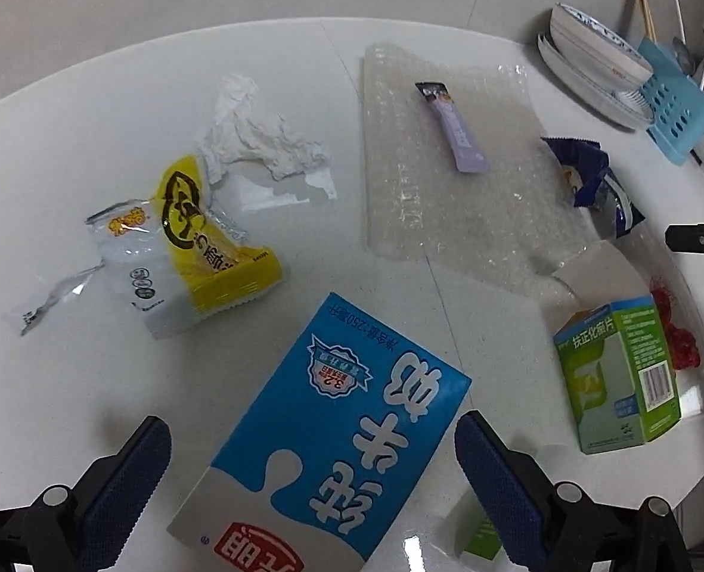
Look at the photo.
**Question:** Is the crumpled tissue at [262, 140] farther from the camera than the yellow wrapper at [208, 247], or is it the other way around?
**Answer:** My answer is the crumpled tissue.

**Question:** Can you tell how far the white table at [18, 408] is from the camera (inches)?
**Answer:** I'd estimate 5.1 in.

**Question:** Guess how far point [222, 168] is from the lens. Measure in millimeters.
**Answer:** The depth is 198 mm.

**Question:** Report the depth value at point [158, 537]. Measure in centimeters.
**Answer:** Point [158, 537] sits about 12.0 cm away.

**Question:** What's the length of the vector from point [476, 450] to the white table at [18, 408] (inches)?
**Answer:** ~8.8 in

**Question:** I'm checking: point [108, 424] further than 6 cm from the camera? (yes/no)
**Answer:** Yes

